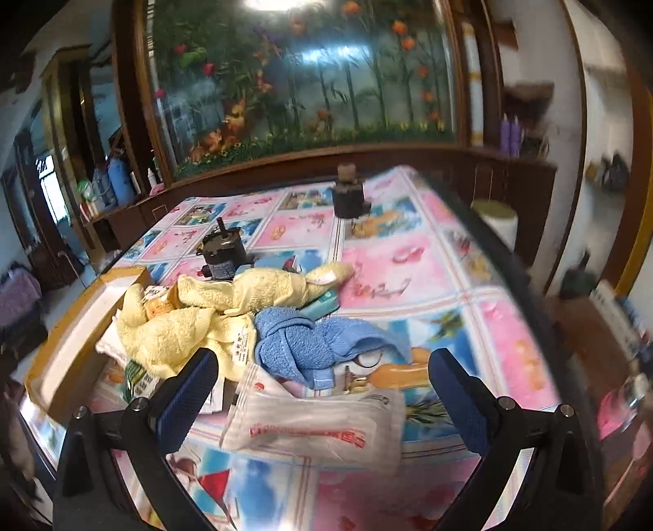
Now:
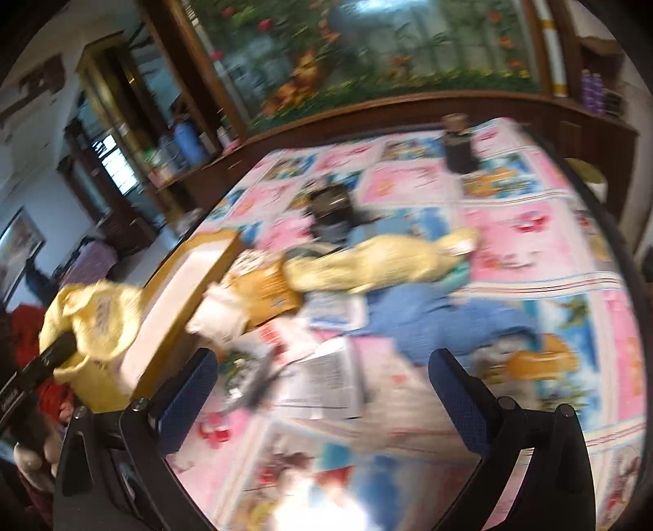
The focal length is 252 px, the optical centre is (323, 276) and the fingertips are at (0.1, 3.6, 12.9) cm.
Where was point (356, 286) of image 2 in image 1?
[228, 311]
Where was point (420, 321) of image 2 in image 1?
[272, 337]
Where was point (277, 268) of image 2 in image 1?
[168, 296]
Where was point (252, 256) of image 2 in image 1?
[155, 290]
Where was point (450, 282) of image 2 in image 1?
[317, 308]
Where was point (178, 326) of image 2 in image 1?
[86, 348]
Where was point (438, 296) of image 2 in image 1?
[293, 316]
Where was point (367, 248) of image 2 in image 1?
[239, 279]
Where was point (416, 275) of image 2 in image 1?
[278, 299]
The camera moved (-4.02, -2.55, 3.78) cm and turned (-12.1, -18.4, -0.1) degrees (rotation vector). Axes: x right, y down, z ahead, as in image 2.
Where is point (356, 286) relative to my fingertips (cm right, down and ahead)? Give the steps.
In image 1: (228, 311)
Lens distortion: too large to triangulate
Depth ~ 20.4 cm
Right of the camera = (x - centre x) * depth / focal length = (356 - 323) * 20.4 / 252 = 2.7 cm
Down from the camera = (y - centre y) * depth / focal length = (286 - 276) * 20.4 / 252 = 0.8 cm
From the fingertips = (right, down, depth) - fingertips = (2.7, 0.8, 20.4) - (0.1, 3.6, 12.9) = (2.6, -2.8, 7.5) cm
Between the fingers? no
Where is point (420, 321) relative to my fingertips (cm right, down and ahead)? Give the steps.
In image 1: (272, 337)
Lens distortion: too large to triangulate
Depth ~ 15.7 cm
Right of the camera ~ 6.5 cm
Down from the camera ~ 3.0 cm
From the fingertips = (right, down, depth) - fingertips = (6.5, 3.0, 15.7) - (0.1, 3.6, 12.9) = (6.4, -0.6, 2.8) cm
Between the fingers? no
